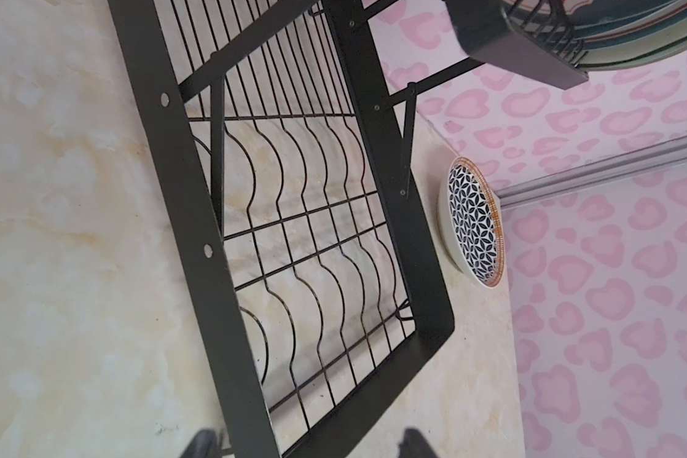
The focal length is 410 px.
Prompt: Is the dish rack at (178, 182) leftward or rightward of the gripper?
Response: Left, no doubt.

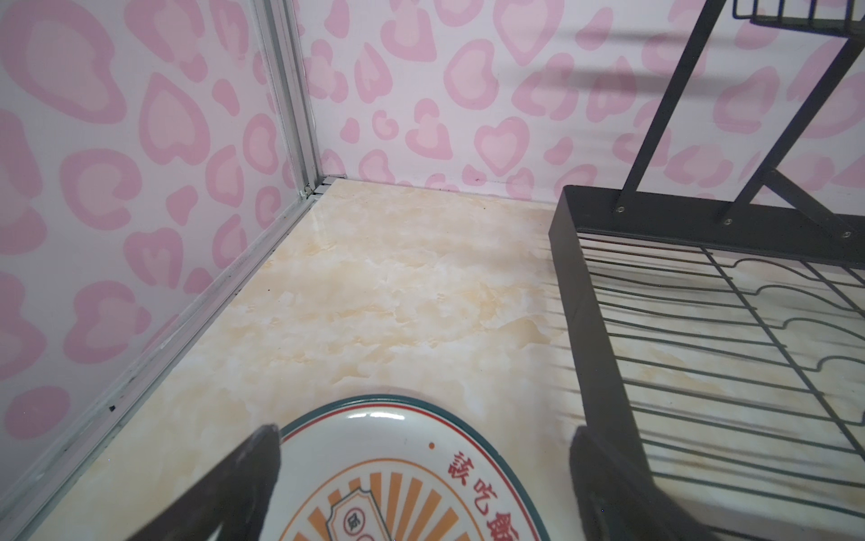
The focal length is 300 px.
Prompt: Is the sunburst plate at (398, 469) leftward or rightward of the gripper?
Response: Left, no doubt.

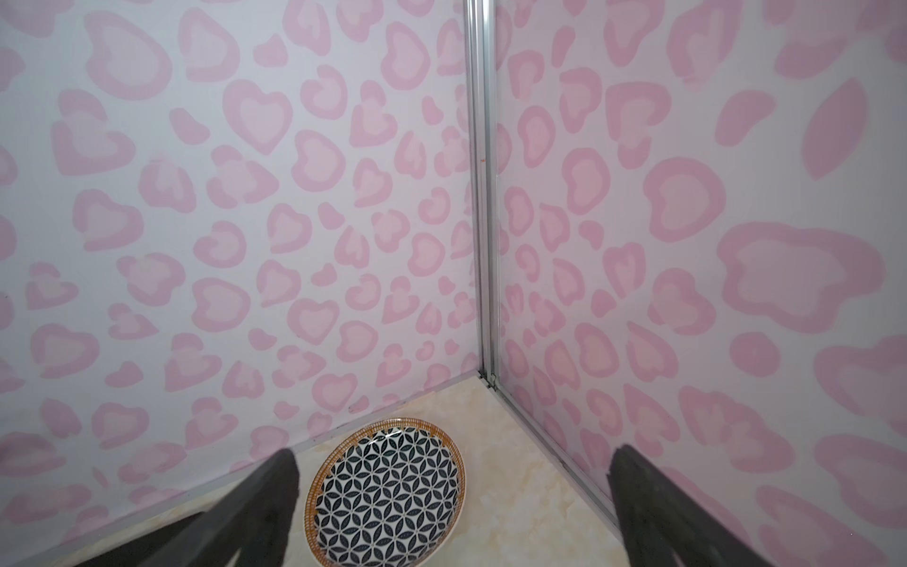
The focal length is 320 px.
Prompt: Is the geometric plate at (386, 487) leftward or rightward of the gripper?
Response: Left, no doubt.

